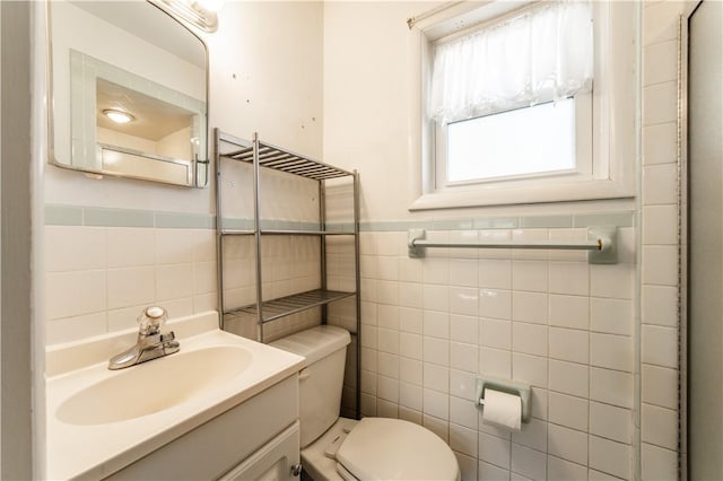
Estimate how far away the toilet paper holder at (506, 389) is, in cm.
106.1
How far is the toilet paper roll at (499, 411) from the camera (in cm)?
99.5
